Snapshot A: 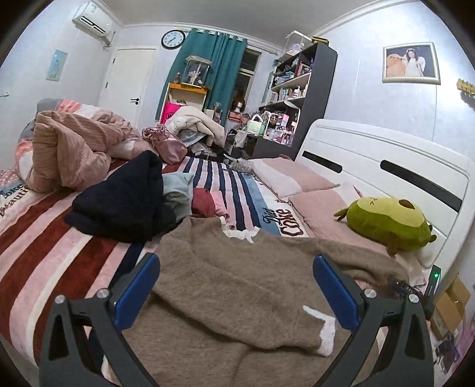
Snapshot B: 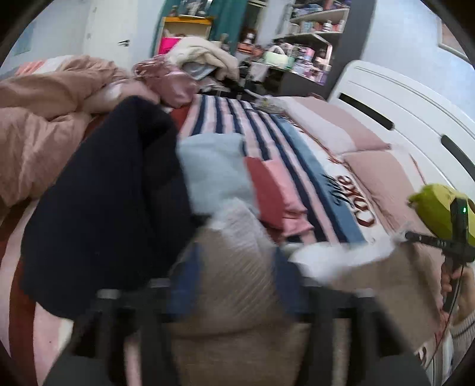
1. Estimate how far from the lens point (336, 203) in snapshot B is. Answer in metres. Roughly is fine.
0.44
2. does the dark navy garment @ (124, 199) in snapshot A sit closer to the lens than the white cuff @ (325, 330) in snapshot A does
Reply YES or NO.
NO
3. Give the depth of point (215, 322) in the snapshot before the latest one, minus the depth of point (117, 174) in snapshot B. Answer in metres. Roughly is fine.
0.11
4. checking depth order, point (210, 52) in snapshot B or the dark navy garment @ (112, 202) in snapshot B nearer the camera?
dark navy garment @ (112, 202) in snapshot B
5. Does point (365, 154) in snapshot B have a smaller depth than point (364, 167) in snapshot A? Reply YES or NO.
YES
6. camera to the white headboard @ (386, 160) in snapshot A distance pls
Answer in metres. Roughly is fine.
0.71
